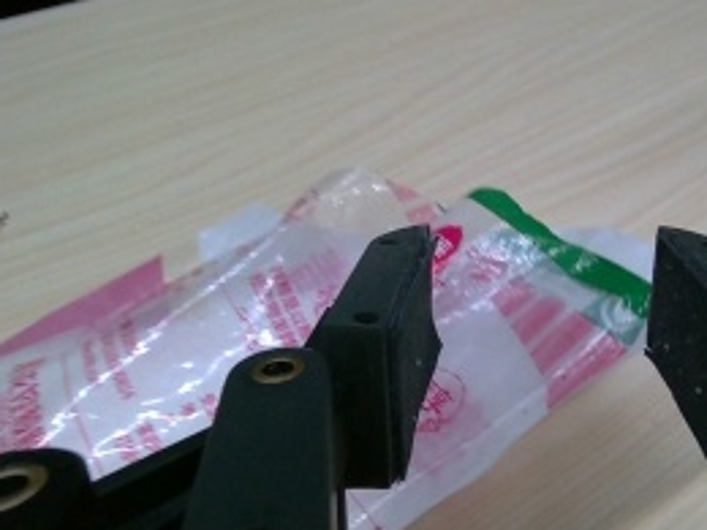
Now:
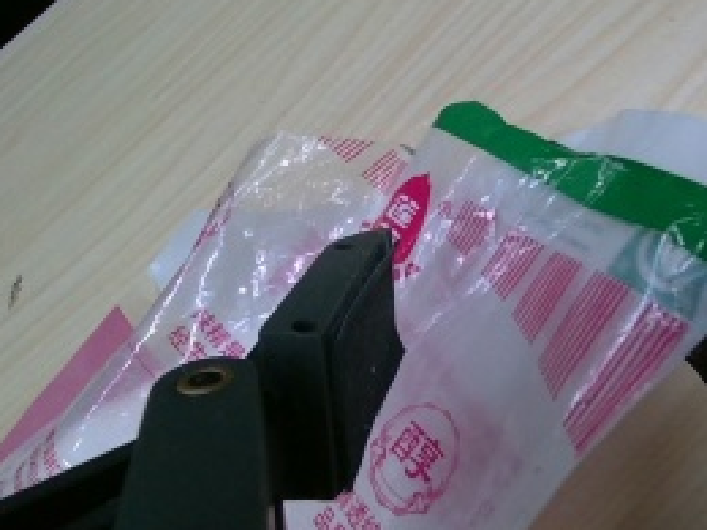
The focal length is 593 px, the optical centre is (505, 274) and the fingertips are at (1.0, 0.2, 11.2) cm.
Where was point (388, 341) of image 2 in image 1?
[429, 336]
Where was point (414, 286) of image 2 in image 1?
[440, 296]
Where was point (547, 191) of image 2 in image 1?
[545, 259]
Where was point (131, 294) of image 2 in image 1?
[136, 257]
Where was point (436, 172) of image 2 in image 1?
[468, 227]
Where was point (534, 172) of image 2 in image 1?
[538, 246]
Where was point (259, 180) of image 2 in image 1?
[339, 194]
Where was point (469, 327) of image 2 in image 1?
[478, 327]
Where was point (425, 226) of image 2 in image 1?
[454, 260]
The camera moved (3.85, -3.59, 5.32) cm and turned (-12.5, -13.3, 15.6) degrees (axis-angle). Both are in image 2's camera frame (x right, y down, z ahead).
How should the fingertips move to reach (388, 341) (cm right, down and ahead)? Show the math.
Same point in image 1: (429, 336)
Lens distortion: small
Without the rotation = (429, 336) rotated by (12.5, 13.3, -15.6) degrees = (568, 206)
Shift in x = 568 - 388 = 180 px
Pixels from centre = 568 - 505 = 63 px
Depth = (focal length × move right - pixels from centre × move ahead) / shift = (593 × 3.85 - 63 × 5.32) / 180 = (2283.05 - 335.16) / 180 = 1947.89 / 180 = 10.8 cm
Right of the camera = (x - centre x) × depth / focal length = (388 - 505) × 10.8 / 593 = -2.1 cm
Down from the camera = (y - centre y) × depth / focal length = (341 - 274) × 10.8 / 593 = 1.2 cm
Offset = (right, down, depth) - fingertips = (-2.1, 1.2, 10.8) - (1.0, 0.2, 11.2) = (-3.1, 1.0, -0.4) cm
If I closed now, would that point be between the fingertips? maybe
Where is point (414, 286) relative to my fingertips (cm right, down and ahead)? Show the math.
Same point in image 1: (440, 296)
Lens distortion: small
Without the rotation = (440, 296) rotated by (12.5, 13.3, -15.6) degrees = (568, 164)
Shift in x = 568 - 414 = 154 px
Pixels from centre = 568 - 505 = 63 px
Depth = (focal length × move right - pixels from centre × move ahead) / shift = (593 × 3.85 - 63 × 5.32) / 154 = (2283.05 - 335.16) / 154 = 1947.89 / 154 = 12.6 cm
Right of the camera = (x - centre x) × depth / focal length = (414 - 505) × 12.6 / 593 = -1.9 cm
Down from the camera = (y - centre y) × depth / focal length = (286 - 274) × 12.6 / 593 = 0.3 cm
Offset = (right, down, depth) - fingertips = (-1.9, 0.3, 12.6) - (1.0, 0.2, 11.2) = (-2.9, 0.1, 1.4) cm
If I closed now, would that point be between the fingertips? maybe
